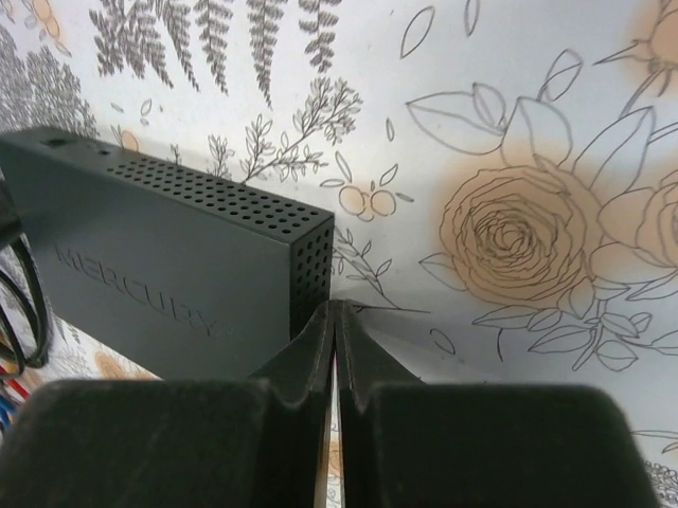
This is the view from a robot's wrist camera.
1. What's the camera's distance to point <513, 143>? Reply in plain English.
Point <513, 143> appears at a camera distance of 0.100 metres.
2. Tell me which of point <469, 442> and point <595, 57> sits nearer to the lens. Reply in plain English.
When point <469, 442> and point <595, 57> are compared by distance to the camera, the closer is point <469, 442>.
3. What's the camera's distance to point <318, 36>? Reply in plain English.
From the look of it, point <318, 36> is 0.112 metres from the camera.
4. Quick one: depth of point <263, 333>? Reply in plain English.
The camera sees point <263, 333> at a depth of 0.142 metres.
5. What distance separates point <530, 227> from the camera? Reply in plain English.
The distance between the camera and point <530, 227> comes out to 0.107 metres.
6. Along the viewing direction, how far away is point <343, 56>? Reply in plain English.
From the look of it, point <343, 56> is 0.111 metres from the camera.
